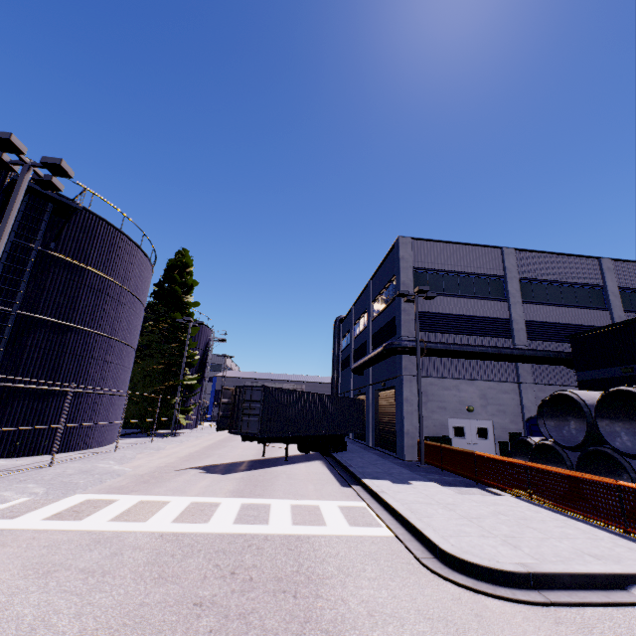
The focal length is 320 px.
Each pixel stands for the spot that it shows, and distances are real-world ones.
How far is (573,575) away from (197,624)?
592 centimetres

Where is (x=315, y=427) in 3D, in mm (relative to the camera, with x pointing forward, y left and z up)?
(18750, 146, -6475)

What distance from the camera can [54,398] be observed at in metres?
15.0

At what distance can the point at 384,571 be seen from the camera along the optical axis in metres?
5.57

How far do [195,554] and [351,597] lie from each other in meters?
2.99

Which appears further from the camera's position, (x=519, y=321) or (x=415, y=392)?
(x=519, y=321)

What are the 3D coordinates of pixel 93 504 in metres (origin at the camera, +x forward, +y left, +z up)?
(8.39, 5.91, -4.92)

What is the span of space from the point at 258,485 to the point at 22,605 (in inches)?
309

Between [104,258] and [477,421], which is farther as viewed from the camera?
[477,421]

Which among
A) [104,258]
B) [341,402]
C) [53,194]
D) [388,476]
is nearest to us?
[388,476]

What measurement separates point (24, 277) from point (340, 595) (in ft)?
56.6

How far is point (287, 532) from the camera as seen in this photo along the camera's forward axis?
23.5 feet

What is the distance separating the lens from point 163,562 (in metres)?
5.47

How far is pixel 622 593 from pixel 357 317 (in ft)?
103

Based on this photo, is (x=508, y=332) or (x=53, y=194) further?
(x=508, y=332)

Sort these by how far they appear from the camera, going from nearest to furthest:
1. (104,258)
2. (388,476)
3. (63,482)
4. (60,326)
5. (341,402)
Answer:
(63,482)
(388,476)
(60,326)
(104,258)
(341,402)

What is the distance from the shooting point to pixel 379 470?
47.0 feet

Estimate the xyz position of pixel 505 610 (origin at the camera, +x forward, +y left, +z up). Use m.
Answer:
(4.61, -2.72, -4.24)

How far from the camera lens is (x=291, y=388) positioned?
65562 mm

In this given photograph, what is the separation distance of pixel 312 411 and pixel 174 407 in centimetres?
1603

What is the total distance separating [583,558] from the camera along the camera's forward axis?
19.3 feet

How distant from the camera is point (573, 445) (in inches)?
438

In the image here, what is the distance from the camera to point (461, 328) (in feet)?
71.8
